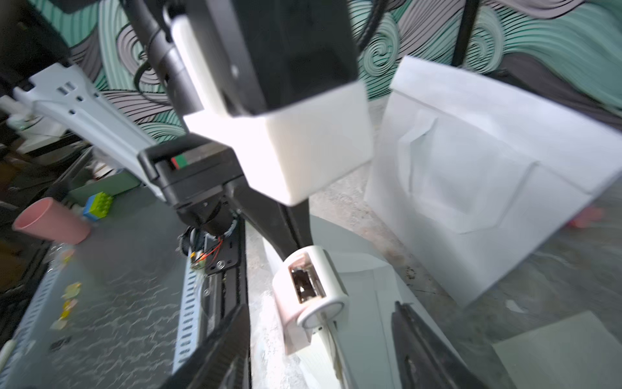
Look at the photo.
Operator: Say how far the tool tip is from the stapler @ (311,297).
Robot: 1.0 centimeters
